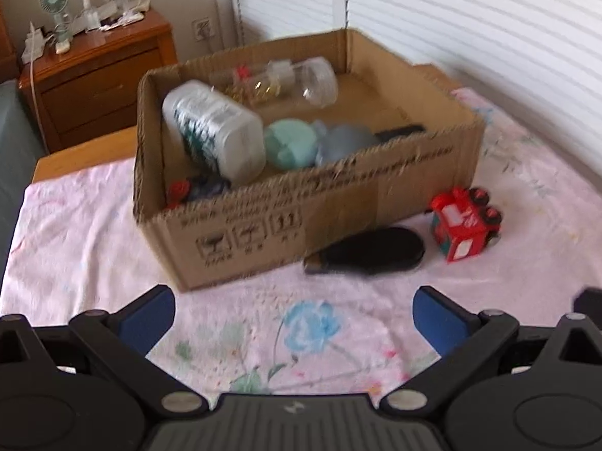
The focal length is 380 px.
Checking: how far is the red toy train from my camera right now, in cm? 25.3 cm
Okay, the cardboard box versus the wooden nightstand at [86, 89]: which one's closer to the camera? The cardboard box
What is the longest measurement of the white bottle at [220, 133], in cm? 10.0 cm
